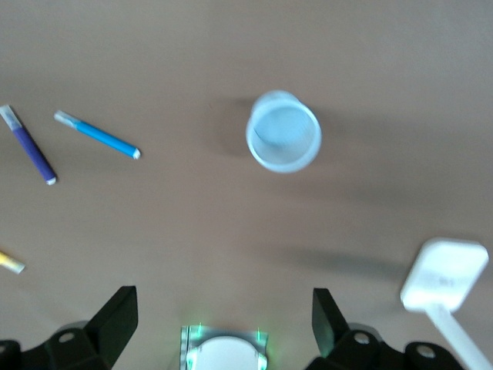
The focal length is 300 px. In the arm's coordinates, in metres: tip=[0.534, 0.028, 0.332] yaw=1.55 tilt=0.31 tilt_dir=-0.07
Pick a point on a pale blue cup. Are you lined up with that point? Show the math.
Pale blue cup: pixel (283, 130)
Spot straight below the gripper: (241, 136)
Gap right in the picture ≈ 0.066 m
Gap up in the picture ≈ 0.010 m
Picture right, in the arm's axes = (cos(yaw), sin(yaw)) = (cos(1.55), sin(1.55)) = (0.021, 1.000)
Picture up, in the arm's axes = (-sin(yaw), cos(yaw)) = (-1.000, 0.021)
Move = gap right · picture right + gap up · picture up = 0.066 · (0.021, 1.000) + 0.010 · (-1.000, 0.021) = (-0.009, 0.066) m
New position = tip + move = (0.534, 0.028) + (-0.009, 0.066) = (0.525, 0.094) m
Distance to move = √((-0.009)² + 0.066²) = 0.067 m
Lined up (within 0.02 m)? 0.067 ≥ 0.02, so no
